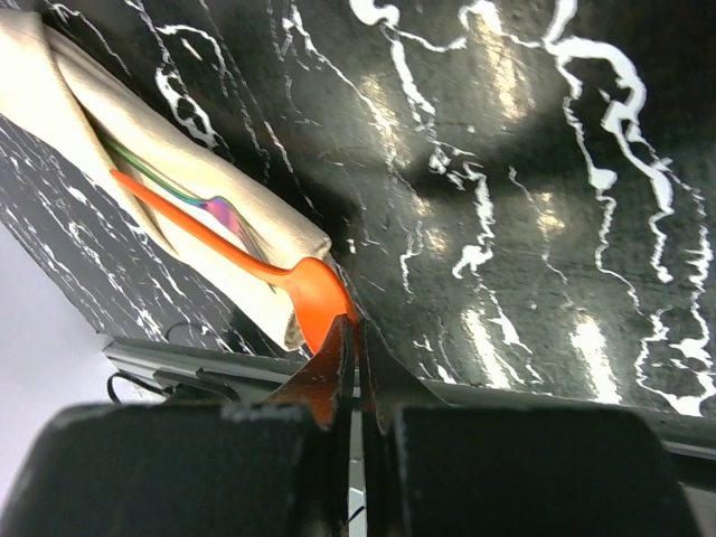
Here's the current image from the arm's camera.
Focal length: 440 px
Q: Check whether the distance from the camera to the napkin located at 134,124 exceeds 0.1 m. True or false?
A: true
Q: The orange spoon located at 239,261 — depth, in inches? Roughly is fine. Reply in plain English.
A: The orange spoon located at 239,261 lies at roughly 7 in from the camera.
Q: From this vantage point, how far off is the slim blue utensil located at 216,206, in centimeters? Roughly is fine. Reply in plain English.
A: The distance between the lens and the slim blue utensil located at 216,206 is 23 cm.
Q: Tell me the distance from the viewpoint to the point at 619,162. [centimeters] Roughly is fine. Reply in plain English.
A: In this image, the depth of the point at 619,162 is roughly 13 cm.
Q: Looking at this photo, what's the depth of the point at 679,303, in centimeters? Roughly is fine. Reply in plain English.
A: The range from the camera to the point at 679,303 is 14 cm.
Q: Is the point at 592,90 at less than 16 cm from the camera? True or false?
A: true
